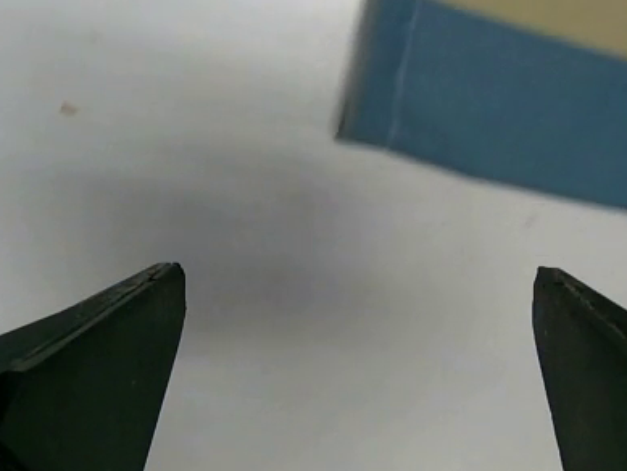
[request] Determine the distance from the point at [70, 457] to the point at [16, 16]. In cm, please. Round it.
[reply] 19cm or so.
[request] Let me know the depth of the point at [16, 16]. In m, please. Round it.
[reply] 0.24m or so.
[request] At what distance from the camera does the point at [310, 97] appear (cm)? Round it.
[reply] I'd say 26cm.
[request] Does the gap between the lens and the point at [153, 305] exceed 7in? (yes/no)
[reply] no
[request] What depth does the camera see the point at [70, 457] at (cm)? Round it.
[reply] I'd estimate 10cm.
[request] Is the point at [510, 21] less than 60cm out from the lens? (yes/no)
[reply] yes
